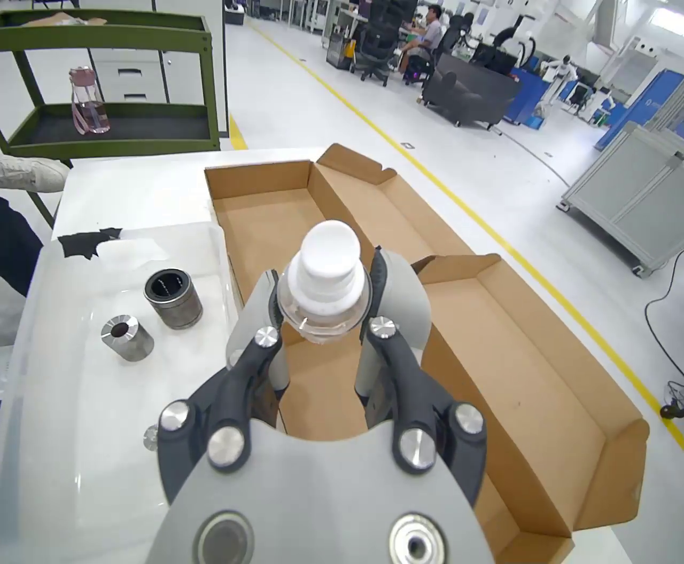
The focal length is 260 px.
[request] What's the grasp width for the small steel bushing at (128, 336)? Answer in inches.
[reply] Probably around 1.5 in.
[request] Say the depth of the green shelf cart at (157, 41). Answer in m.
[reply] I'd say 0.617 m.
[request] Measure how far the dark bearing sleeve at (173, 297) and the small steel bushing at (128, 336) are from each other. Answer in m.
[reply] Roughly 0.062 m in a straight line.
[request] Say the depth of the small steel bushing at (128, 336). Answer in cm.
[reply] 27.1 cm from the camera.
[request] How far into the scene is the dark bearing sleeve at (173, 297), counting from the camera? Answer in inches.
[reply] 11.3 in.
